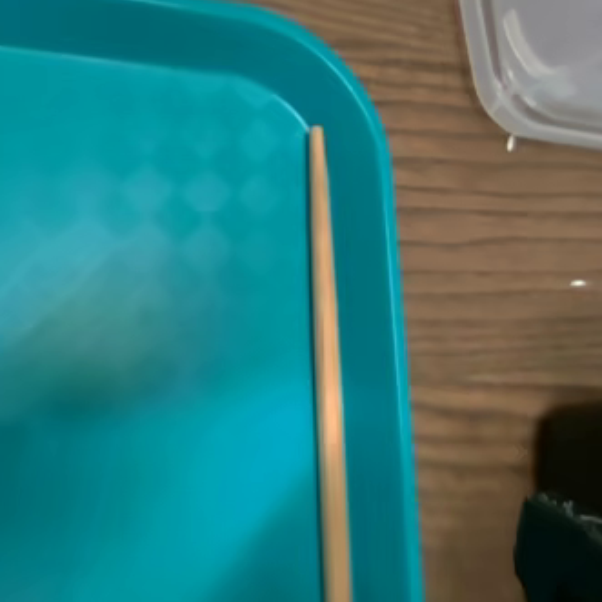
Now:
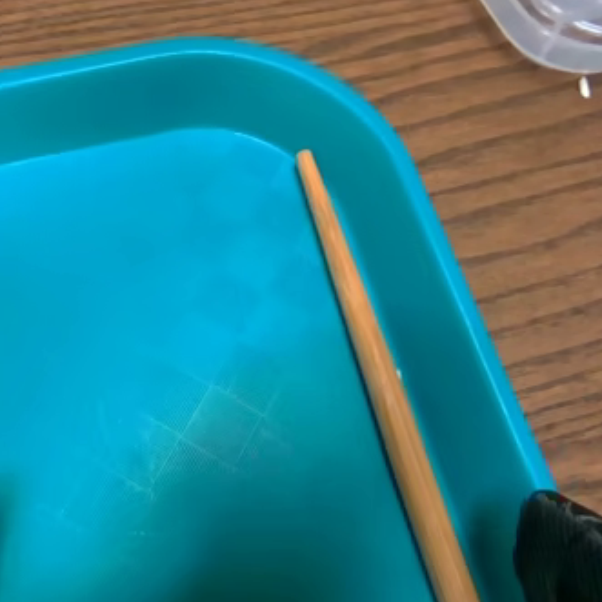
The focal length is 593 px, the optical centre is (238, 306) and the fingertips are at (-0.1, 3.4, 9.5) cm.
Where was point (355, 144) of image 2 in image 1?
[356, 137]
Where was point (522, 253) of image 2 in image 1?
[432, 247]
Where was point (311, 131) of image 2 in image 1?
[325, 114]
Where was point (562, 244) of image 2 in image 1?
[460, 249]
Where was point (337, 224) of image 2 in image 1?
[326, 191]
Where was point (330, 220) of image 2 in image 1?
[321, 186]
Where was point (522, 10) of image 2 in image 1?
[492, 69]
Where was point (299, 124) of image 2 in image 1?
[317, 104]
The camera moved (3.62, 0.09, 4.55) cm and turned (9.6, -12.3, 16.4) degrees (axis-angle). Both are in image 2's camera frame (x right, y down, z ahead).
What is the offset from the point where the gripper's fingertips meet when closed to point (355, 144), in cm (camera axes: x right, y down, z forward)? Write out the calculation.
Same point in image 1: (356, 137)
Lens distortion: small
With the camera's turn undone = (356, 137) rotated by (-9.6, 12.3, -16.4) degrees = (446, 188)
Shift in x = 446 - 355 = 91 px
Pixels from centre = 446 - 238 = 208 px
Depth = (focal length * move right - pixels from centre * move ahead) / shift = (593 * 3.62 - 208 * 4.55) / 91 = (2146.66 - 946.4) / 91 = 1200.26 / 91 = 13.2 cm
Right of the camera = (x - centre x) * depth / focal length = (355 - 238) * 13.2 / 593 = 2.6 cm
Down from the camera = (y - centre y) * depth / focal length = (144 - 306) * 13.2 / 593 = -3.6 cm
Offset = (right, down, depth) - fingertips = (2.6, -3.6, 13.2) - (-0.1, 3.4, 9.5) = (2.7, -7.0, 3.7) cm
Between the fingers? no
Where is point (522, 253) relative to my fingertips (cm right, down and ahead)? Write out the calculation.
Same point in image 1: (432, 247)
Lens distortion: small
With the camera's turn undone = (432, 247) rotated by (-9.6, 12.3, -16.4) degrees = (568, 269)
Shift in x = 568 - 522 = 46 px
Pixels from centre = 568 - 238 = 330 px
Depth = (focal length * move right - pixels from centre * move ahead) / shift = (593 * 3.62 - 330 * 4.55) / 46 = (2146.66 - 1501.5) / 46 = 645.16 / 46 = 14.0 cm
Right of the camera = (x - centre x) * depth / focal length = (522 - 238) * 14.0 / 593 = 6.7 cm
Down from the camera = (y - centre y) * depth / focal length = (253 - 306) * 14.0 / 593 = -1.3 cm
Offset = (right, down, depth) - fingertips = (6.7, -1.3, 14.0) - (-0.1, 3.4, 9.5) = (6.8, -4.7, 4.5) cm
Between the fingers? no
